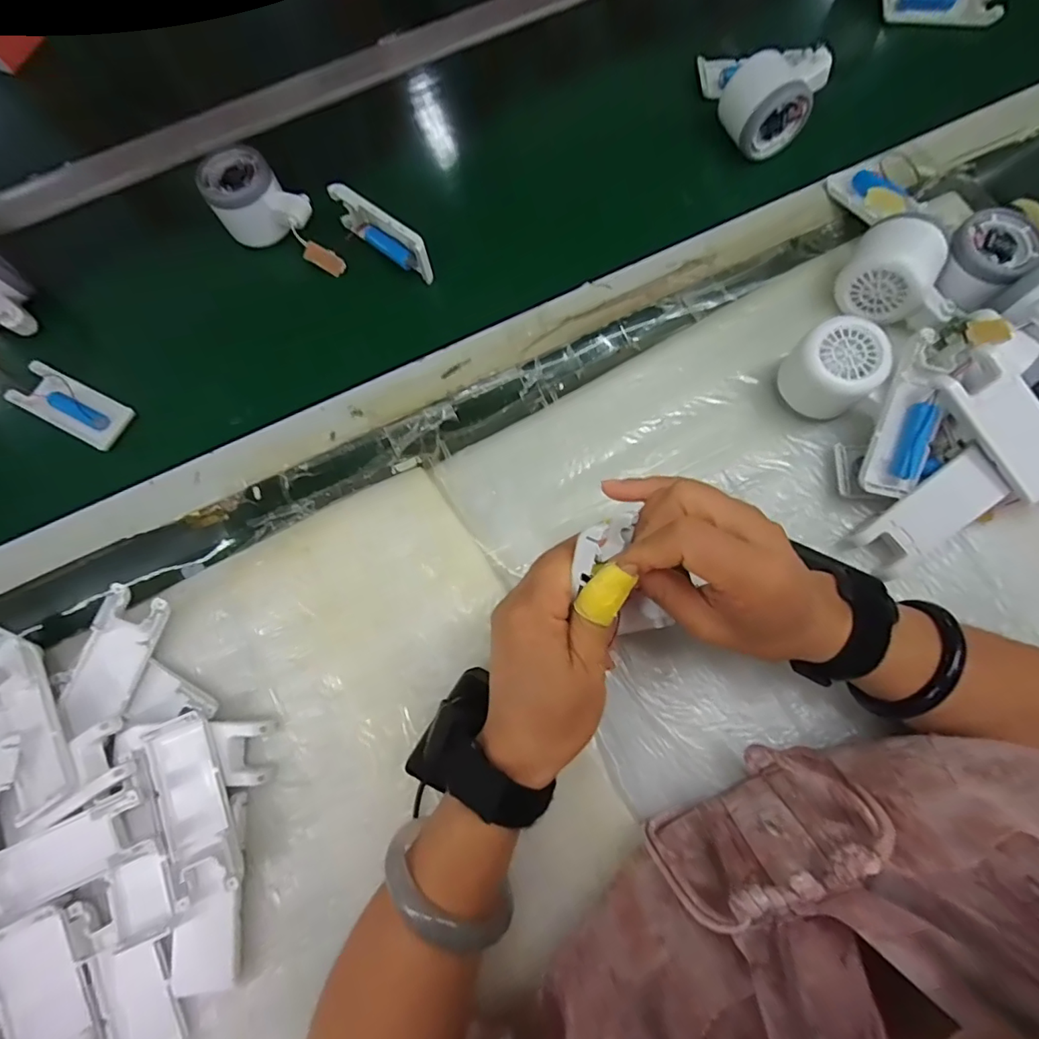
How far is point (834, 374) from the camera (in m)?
0.341
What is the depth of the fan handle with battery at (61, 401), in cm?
41.6
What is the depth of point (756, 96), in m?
0.421
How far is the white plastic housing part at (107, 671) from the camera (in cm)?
34.7
